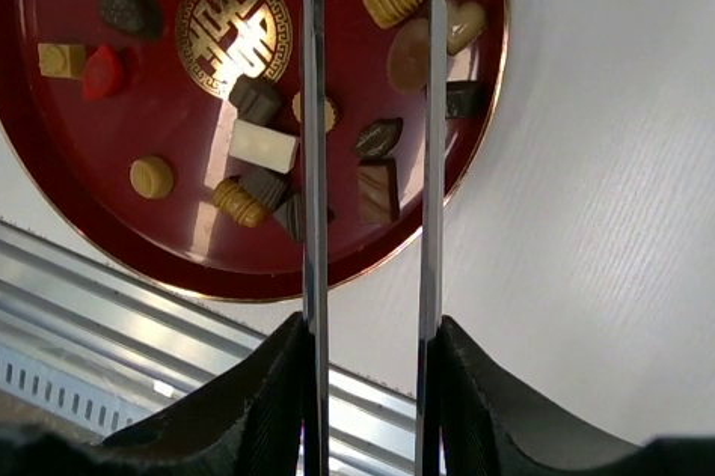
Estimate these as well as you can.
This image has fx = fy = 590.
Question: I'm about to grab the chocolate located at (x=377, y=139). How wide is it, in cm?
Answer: Best guess: 2.2 centimeters.

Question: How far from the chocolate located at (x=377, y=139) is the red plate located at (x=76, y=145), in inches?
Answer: Straight line: 7.7 inches.

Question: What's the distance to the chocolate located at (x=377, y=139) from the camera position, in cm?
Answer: I'd estimate 31.5 centimeters.

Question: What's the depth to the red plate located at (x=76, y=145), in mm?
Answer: Maybe 365 millimeters.

